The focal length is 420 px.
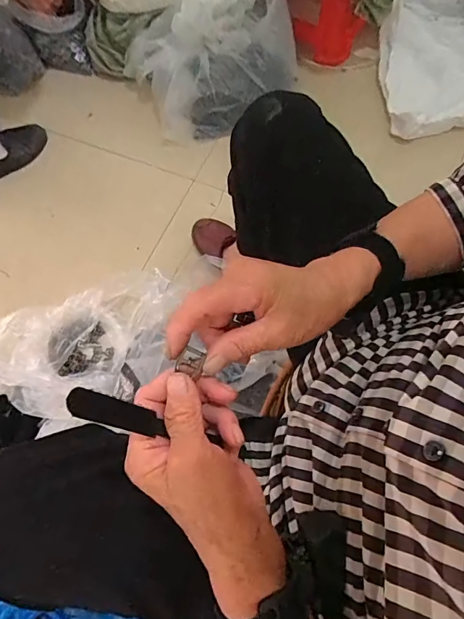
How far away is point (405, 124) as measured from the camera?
1.03 metres

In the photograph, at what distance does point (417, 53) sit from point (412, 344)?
1137 millimetres

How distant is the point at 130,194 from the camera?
1091 mm

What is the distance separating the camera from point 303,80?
111.7 centimetres

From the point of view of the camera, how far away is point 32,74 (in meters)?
1.19

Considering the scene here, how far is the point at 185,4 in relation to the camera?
1.04 meters

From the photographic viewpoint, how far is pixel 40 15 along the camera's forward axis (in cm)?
112.2

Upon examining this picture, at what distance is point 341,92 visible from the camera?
1127 mm

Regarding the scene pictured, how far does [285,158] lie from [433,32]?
3.180ft

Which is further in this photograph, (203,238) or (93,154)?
(93,154)

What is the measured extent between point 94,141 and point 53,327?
549 mm

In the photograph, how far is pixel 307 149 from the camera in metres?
0.52

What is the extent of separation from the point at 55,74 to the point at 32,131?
0.653 feet

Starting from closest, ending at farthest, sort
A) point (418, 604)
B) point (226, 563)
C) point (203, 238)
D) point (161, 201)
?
point (418, 604) < point (226, 563) < point (203, 238) < point (161, 201)

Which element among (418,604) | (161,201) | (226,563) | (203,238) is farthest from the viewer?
(161,201)

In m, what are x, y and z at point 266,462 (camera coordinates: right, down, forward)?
(0.038, 0.157, 0.419)

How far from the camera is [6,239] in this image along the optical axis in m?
1.04

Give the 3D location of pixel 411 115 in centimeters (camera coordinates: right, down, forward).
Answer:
(47.4, -50.3, 104.8)

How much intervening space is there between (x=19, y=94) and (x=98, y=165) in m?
0.29

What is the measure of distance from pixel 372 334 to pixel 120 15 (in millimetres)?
1150

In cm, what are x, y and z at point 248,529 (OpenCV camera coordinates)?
(1.2, 13.1, 24.3)

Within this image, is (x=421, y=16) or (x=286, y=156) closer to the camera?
(x=286, y=156)

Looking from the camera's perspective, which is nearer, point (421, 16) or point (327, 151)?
point (327, 151)
